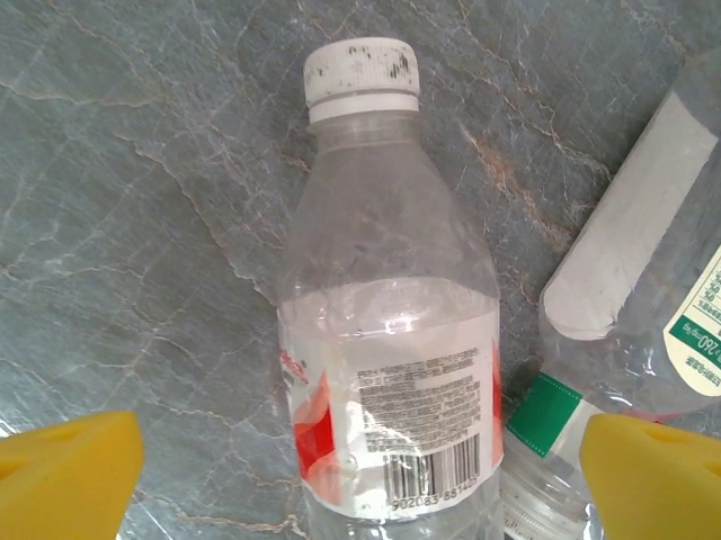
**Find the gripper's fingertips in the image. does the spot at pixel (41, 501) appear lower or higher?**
The spot at pixel (41, 501) is lower in the image.

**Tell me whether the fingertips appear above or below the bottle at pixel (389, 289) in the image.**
The fingertips appear below the bottle at pixel (389, 289) in the image.

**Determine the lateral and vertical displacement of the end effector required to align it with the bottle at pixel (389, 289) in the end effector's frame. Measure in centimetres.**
It's 1 cm right and 2 cm up.

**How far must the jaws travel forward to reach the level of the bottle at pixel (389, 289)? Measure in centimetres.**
The bottle at pixel (389, 289) is 3 cm ahead.

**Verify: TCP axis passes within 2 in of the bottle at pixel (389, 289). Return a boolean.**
true

